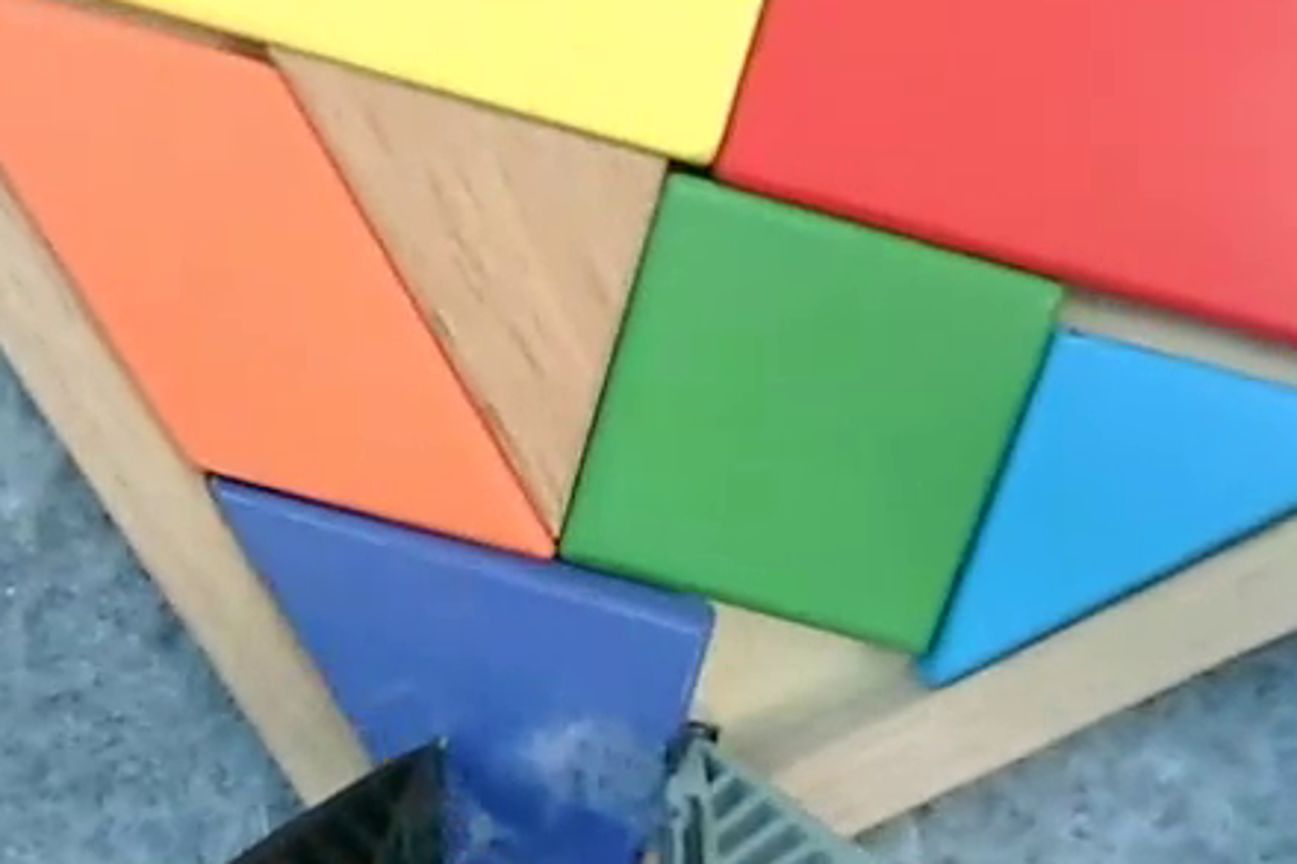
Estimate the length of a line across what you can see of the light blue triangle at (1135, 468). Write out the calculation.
Actual span: about 2.4 cm
Endpoints: (1070, 334), (1182, 565)
Apparent span = sqrt((1182 - 1070)^2 + (565 - 334)^2) = 257 px
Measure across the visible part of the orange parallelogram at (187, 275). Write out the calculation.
Actual span: about 2.5 cm
Endpoints: (104, 329), (339, 178)
Apparent span = sqrt((339 - 104)^2 + (329 - 178)^2) = 279 px
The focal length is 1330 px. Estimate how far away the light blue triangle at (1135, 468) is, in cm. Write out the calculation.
Depth = focal length * actual span / apparent span = 1330 * 2.4 / 257 = 12.4 cm
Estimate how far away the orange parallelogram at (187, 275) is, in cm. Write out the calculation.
Depth = focal length * actual span / apparent span = 1330 * 2.5 / 279 = 11.9 cm
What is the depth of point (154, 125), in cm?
11.3
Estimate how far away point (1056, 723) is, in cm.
12.5
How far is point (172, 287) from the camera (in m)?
0.117
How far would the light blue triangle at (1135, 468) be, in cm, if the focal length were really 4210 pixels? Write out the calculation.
Depth = focal length * actual span / apparent span = 4210 * 2.4 / 257 = 39.3 cm
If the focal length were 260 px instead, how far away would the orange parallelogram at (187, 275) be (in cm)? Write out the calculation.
Depth = focal length * actual span / apparent span = 260 * 2.5 / 279 = 2.3 cm
